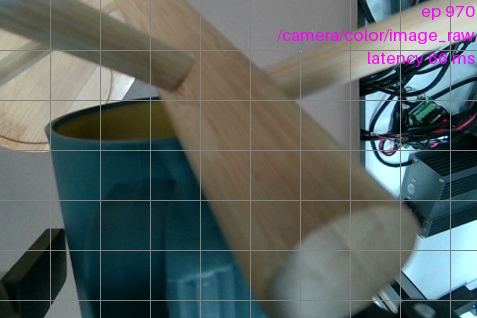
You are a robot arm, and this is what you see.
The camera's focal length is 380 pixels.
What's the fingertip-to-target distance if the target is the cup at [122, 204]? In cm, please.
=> Approx. 7.7 cm.
